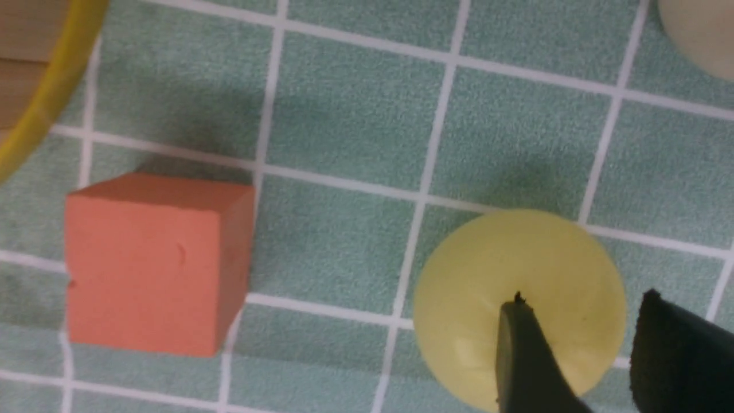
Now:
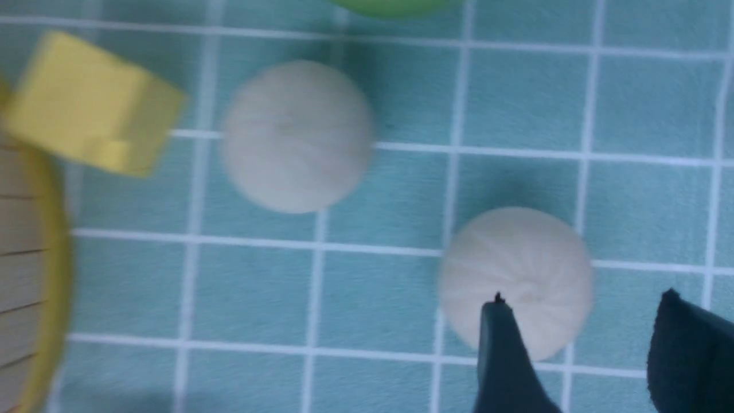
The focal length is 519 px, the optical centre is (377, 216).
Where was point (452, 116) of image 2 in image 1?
out of view
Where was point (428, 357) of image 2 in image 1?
[606, 84]
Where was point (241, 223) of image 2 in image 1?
out of view
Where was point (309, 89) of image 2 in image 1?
out of view
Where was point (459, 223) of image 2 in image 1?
out of view
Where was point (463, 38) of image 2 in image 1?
out of view
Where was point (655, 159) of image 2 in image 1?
out of view
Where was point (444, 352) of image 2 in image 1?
[629, 79]
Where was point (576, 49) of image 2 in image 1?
out of view
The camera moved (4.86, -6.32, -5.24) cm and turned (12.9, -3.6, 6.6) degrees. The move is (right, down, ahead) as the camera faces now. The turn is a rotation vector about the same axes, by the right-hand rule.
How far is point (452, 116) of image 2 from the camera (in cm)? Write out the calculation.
Same point in image 1: out of view, so can't triangulate
Depth by eye ≈ 19.4 cm
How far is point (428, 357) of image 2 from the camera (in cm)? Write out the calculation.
Same point in image 1: (606, 84)
Lens distortion: small
Without the rotation = (606, 84) rotated by (-12.9, 3.6, -6.6) degrees = (627, 175)
Parallax in x = 627 − 428 = 199 px
Pixels from centre = 627 − 377 = 250 px
Depth = (focal length × move right − pixels from centre × move ahead) / parallax = (519 × 4.86 − 250 × (-5.24)) / 199 = (2522.34 − (-1310)) / 199 = 3832.34 / 199 = 19.3 cm
